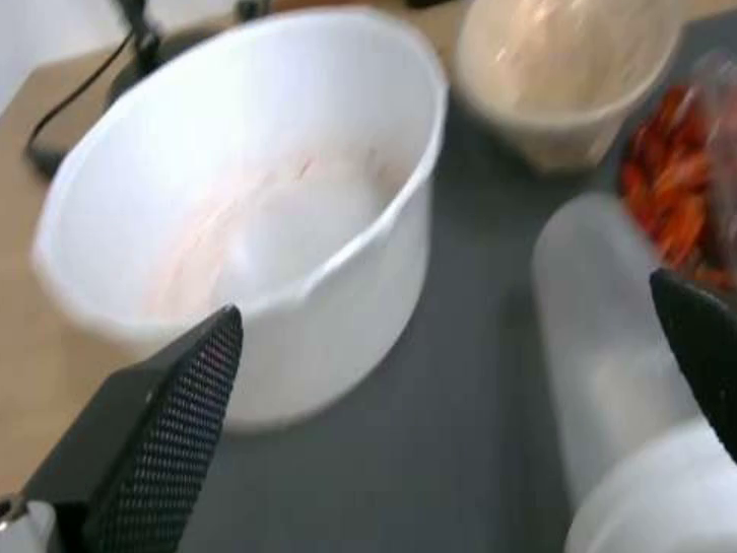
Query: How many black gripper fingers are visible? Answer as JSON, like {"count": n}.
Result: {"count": 2}
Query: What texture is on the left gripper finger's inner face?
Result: A fine grid of small bumps
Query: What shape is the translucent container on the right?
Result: It is a long cylinder.
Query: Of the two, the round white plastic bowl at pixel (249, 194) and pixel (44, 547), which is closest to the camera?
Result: pixel (44, 547)
